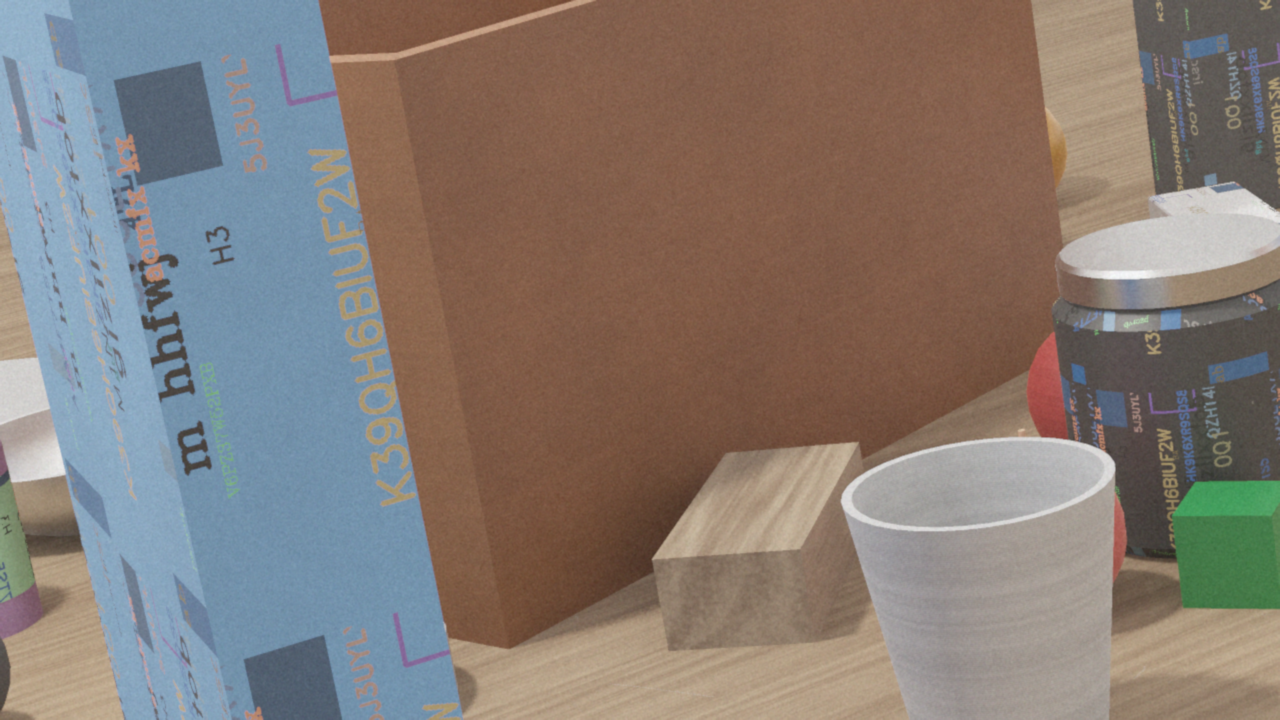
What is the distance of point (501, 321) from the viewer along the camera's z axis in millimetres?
913

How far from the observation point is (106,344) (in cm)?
61.5

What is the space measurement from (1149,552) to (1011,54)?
0.312 meters

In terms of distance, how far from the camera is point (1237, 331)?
0.870 m

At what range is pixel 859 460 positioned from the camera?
977mm

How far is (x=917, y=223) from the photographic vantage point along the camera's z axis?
109.1cm

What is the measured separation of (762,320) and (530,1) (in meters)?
0.306

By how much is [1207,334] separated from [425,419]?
27.9 cm

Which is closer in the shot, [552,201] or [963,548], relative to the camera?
[963,548]

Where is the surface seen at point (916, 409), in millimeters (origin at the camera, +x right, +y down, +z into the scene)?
(120, 22, 1098)

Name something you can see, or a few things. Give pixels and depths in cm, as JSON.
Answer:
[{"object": "jar", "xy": [1172, 358], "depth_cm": 87.2}]

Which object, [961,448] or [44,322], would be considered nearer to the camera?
[44,322]

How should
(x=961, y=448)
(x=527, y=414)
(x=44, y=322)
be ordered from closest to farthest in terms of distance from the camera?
(x=44, y=322), (x=961, y=448), (x=527, y=414)

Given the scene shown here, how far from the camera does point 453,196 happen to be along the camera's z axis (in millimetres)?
893

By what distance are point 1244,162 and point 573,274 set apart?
1.824ft

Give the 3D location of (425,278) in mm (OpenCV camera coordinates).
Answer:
(-76, -29, 893)

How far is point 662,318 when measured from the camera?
976mm

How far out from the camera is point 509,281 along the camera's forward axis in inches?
36.03
